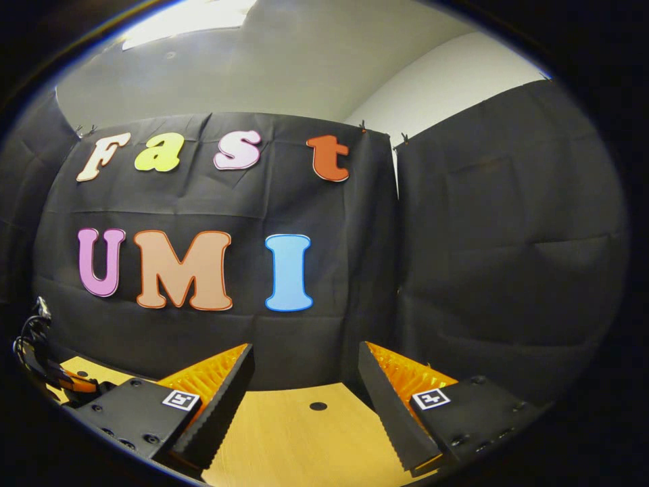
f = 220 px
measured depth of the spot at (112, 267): 519 mm
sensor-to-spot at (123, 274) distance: 533 mm
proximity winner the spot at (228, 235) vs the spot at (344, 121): the spot at (228, 235)
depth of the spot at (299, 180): 832 mm
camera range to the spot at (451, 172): 783 mm
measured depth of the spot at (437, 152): 856 mm
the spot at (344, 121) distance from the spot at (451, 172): 1840 mm
